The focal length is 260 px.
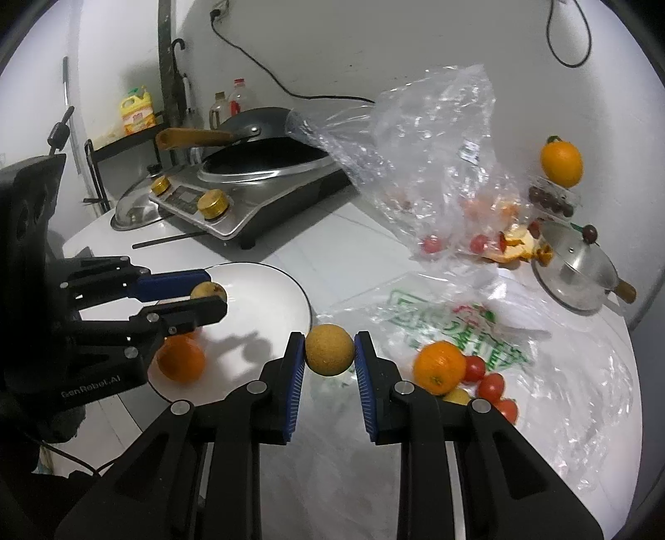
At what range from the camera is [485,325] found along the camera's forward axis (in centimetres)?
21.0

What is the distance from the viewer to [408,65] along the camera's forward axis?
1.399 ft

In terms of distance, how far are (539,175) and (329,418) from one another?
57.2cm

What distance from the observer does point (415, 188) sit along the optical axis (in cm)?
31.8

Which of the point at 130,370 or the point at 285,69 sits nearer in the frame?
the point at 130,370

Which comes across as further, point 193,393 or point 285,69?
point 285,69

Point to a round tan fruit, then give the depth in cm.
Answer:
(328, 350), 10.9 cm

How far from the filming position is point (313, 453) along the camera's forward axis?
0.508ft

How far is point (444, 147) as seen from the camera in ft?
0.926

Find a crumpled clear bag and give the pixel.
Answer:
[419,157]

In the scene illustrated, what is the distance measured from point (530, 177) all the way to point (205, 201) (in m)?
0.591

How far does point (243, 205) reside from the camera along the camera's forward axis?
11.96 inches

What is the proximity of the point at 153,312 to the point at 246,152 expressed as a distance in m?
0.391

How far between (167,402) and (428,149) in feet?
1.333

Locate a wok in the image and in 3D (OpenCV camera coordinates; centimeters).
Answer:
(257,166), at (-11.5, -16.9, 37.7)

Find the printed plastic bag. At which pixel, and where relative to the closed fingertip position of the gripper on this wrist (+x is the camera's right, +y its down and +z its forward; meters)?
(458, 320), offset (0.132, 0.014, 0.107)

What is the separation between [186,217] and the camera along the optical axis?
327mm

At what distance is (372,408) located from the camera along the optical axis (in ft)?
0.245

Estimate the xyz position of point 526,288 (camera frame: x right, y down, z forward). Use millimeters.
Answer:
(178, 16, 181)

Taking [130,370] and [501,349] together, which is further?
[501,349]

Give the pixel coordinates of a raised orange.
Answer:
(562, 163)

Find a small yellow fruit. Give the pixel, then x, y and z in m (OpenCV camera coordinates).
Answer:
[456, 396], at (0.101, 0.099, 0.167)

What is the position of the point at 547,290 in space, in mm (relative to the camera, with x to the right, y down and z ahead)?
(322, 29, 274)
